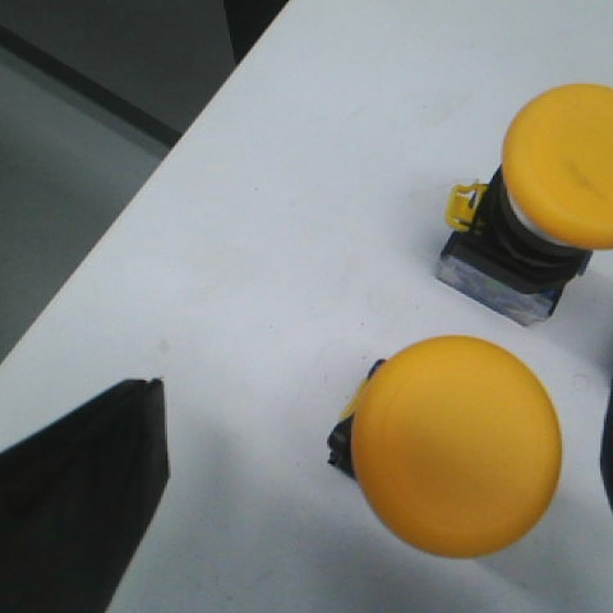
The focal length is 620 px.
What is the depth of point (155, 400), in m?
0.095
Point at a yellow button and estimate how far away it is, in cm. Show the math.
Position in the image: (589, 156)
Edge pixels: (590, 84), (590, 248)
Size in pixels = 248 - 84 = 164 px
Physical size ~ 3.7 cm
Distance = focal length * physical size / size in pixels = 620 * 3.7 / 164 = 14.0 cm
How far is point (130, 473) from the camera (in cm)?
8.6
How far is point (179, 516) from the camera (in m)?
0.171
